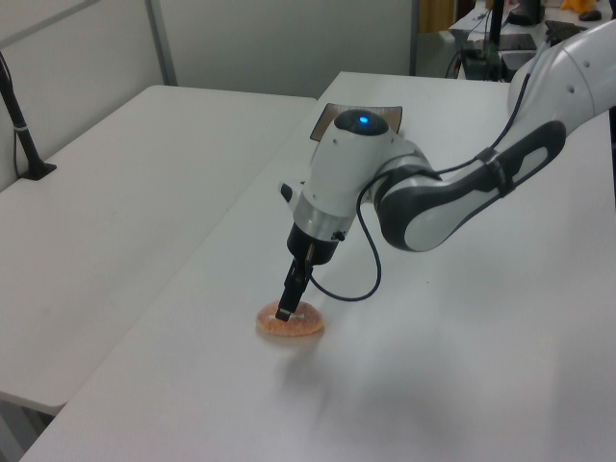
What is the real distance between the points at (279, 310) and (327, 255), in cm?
12.4
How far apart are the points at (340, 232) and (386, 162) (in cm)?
11.8
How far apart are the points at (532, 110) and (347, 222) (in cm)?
28.0
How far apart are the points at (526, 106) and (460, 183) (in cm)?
13.0
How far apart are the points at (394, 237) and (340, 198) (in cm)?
9.2
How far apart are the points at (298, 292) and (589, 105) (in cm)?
46.1
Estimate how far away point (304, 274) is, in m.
0.878
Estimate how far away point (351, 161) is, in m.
0.754
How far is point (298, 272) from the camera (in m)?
0.876
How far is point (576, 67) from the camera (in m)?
0.732
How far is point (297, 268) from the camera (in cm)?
87.6
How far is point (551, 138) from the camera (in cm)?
72.6
